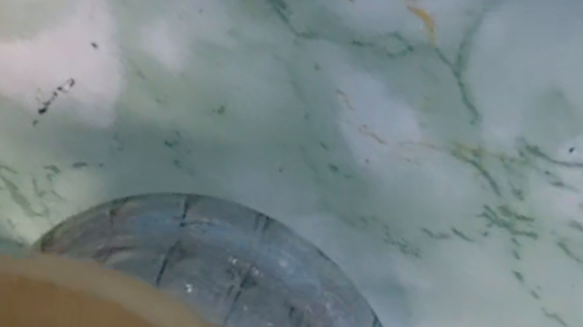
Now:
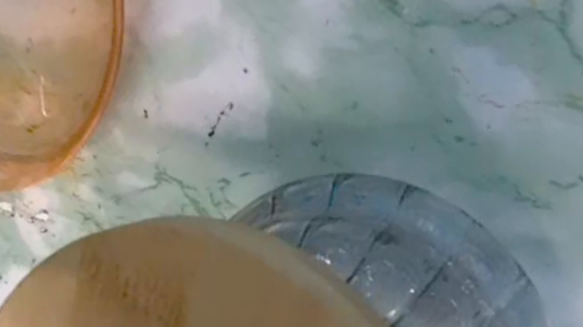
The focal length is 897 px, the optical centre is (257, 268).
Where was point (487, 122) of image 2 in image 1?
[365, 156]
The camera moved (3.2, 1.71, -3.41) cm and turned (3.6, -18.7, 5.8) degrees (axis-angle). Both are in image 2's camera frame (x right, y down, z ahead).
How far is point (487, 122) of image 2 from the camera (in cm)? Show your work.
Match in image 1: (365, 156)
Lens distortion: small, but non-square pixels can throw off triangulation
Depth by eye ≈ 22.8 cm
